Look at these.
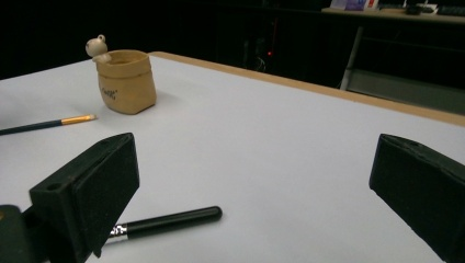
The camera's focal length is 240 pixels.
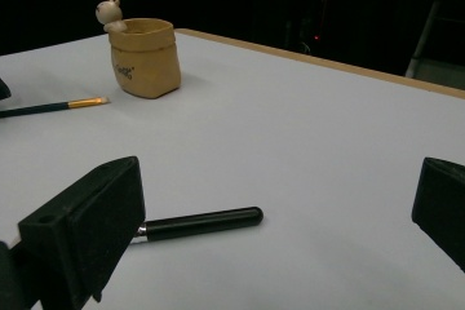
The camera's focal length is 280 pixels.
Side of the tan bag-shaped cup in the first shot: left.
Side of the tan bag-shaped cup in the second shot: left.
